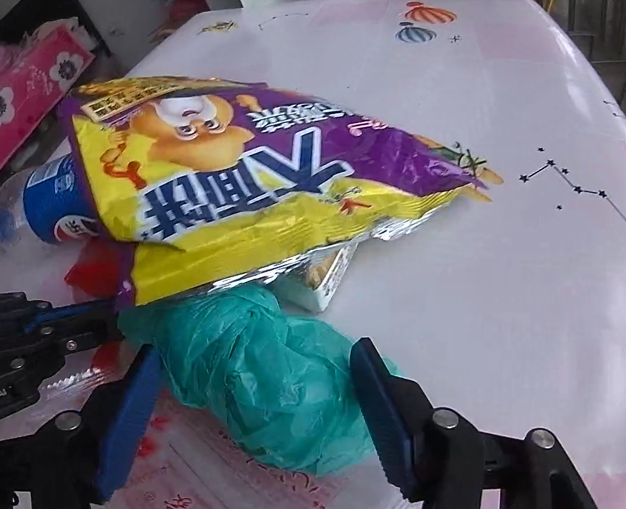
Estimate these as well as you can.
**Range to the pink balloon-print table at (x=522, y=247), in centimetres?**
15.4 cm.

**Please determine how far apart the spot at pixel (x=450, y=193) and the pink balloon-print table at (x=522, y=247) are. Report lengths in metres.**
0.047 m.

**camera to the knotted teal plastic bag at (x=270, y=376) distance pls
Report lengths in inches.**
3.8 in.

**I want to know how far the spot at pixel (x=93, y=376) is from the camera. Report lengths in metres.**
0.160 m.

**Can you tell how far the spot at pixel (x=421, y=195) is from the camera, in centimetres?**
14.2 cm.

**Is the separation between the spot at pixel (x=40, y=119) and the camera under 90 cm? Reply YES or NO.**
NO.

